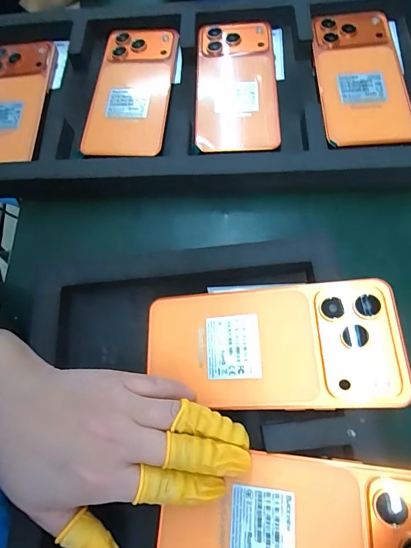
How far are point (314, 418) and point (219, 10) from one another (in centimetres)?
39.1

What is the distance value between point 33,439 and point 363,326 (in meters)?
0.197

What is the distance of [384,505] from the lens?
0.190 meters

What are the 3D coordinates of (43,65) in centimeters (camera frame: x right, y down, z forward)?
(-16.8, -21.7, 35.4)

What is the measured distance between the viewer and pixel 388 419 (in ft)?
0.938

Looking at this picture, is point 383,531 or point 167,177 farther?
point 167,177

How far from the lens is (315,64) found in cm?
33.1

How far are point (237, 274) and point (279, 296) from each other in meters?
0.037

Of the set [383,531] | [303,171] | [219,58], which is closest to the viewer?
[383,531]

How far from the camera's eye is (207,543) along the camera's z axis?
207 millimetres

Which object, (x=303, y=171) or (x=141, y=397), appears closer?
(x=141, y=397)

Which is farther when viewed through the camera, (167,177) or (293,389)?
(167,177)

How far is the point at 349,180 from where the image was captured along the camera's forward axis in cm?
28.8

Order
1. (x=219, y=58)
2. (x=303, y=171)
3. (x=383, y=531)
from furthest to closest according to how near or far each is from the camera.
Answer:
(x=219, y=58), (x=303, y=171), (x=383, y=531)

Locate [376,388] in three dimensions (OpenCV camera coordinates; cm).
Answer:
(9.9, 6.6, 20.7)

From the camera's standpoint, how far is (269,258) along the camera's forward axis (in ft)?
0.833

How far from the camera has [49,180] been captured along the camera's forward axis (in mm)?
298

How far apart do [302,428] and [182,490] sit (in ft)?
0.254

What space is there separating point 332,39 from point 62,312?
36.0 cm

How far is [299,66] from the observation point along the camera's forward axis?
1.117ft

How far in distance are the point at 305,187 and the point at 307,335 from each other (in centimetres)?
13.5

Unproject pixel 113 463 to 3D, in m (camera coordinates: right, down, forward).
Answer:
(-0.048, 0.098, 0.187)

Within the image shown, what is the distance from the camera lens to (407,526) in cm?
18.4
